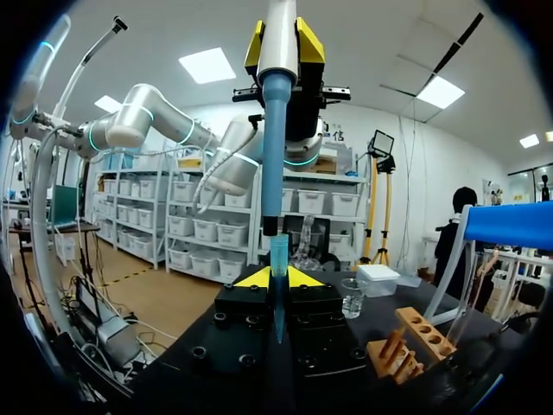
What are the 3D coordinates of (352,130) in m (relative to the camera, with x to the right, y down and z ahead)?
(1.026, -1.025, 2.308)

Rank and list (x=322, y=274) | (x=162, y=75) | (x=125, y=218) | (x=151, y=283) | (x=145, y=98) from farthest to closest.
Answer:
(x=125, y=218) > (x=162, y=75) > (x=151, y=283) > (x=322, y=274) > (x=145, y=98)

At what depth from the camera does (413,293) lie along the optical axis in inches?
15.65

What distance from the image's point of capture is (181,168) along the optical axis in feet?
6.64

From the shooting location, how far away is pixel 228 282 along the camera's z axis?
185.9cm

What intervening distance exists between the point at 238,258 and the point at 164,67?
2.69 meters

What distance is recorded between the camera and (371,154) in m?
1.64

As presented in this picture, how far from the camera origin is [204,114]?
2584 mm

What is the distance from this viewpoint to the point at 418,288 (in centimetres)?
42.3

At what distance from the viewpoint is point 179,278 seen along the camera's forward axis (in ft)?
6.06

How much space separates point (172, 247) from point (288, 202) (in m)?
1.64

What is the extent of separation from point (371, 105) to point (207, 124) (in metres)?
2.57

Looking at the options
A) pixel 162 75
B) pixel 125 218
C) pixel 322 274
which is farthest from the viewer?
pixel 125 218

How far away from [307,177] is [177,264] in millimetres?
1867

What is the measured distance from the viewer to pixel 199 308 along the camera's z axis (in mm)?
1362

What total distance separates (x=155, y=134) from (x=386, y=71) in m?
3.75

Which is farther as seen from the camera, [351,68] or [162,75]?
[162,75]

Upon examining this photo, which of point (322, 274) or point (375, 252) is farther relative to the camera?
point (375, 252)

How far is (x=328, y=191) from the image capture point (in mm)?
2232

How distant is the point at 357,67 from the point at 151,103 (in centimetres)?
212.6

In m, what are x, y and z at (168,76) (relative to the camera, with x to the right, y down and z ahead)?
(-1.567, -1.777, 1.757)

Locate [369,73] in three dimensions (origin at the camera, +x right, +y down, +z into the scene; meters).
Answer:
(1.058, -1.526, 1.560)

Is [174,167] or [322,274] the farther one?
[174,167]
